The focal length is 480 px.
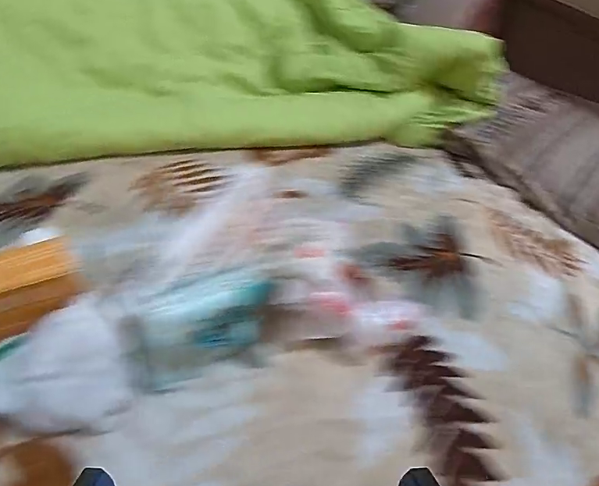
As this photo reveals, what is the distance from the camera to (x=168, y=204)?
418mm

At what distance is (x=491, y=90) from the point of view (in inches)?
27.32

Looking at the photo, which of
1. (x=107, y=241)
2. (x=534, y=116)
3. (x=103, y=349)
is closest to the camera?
(x=103, y=349)

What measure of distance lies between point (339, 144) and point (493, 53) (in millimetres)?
294

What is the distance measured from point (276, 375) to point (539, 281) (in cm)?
30.6

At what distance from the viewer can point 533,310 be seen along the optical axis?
385 mm

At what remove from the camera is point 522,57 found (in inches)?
34.52

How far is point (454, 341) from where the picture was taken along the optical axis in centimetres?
32.6

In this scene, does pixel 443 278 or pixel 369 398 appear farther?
pixel 443 278

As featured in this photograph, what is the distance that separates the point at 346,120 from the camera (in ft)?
2.034

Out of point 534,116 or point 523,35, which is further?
point 523,35

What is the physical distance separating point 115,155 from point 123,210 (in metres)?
0.125

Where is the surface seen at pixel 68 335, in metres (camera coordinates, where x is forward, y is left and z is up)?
(0.203, 0.108, -0.040)

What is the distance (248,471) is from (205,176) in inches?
13.18

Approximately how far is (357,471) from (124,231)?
0.259 m

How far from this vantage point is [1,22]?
0.452 metres

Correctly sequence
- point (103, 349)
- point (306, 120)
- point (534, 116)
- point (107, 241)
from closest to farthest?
point (103, 349)
point (107, 241)
point (306, 120)
point (534, 116)

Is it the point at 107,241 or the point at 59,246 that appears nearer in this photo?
the point at 59,246

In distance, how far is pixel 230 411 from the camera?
0.236 m

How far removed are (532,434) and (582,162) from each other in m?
0.509

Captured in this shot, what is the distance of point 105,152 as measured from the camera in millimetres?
479

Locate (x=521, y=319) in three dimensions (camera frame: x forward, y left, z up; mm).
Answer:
(368, -186, -56)

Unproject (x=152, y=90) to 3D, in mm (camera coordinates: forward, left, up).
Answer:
(531, 166, 187)
